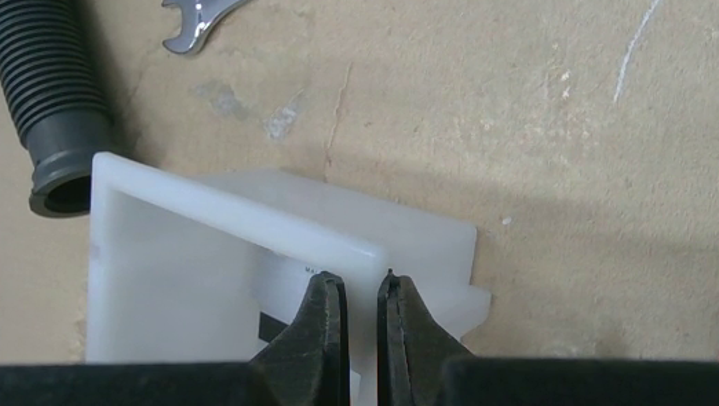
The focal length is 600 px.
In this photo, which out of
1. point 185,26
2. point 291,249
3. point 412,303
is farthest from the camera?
point 185,26

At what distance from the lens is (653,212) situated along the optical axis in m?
0.18

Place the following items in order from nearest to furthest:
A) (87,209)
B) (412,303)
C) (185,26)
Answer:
(412,303), (185,26), (87,209)

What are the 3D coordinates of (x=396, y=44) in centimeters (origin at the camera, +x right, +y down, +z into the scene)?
(1.4, -6.0, 22.4)

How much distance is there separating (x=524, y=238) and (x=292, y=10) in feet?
0.45

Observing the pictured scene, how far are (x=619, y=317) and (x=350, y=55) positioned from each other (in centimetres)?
13.6

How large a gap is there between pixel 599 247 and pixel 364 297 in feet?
0.30

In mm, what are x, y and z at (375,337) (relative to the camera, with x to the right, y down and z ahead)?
(4, 30, 137)

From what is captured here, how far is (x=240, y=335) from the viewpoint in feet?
0.86

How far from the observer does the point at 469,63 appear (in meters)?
0.21

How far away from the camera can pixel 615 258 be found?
185mm

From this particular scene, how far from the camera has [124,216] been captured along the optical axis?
207mm

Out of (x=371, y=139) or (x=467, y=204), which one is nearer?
(x=467, y=204)

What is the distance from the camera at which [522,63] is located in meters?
0.20

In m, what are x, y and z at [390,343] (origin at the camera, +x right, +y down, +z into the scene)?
(0.005, 0.022, 0.098)

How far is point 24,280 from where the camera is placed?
1.369 feet

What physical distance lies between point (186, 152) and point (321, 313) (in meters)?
0.21

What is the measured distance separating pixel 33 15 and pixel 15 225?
16.9 cm

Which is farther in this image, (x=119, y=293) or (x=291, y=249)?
(x=119, y=293)

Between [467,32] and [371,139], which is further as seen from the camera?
[371,139]

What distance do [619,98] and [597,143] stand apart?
0.01 meters

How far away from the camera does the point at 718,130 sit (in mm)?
165

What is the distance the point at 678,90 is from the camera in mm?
169
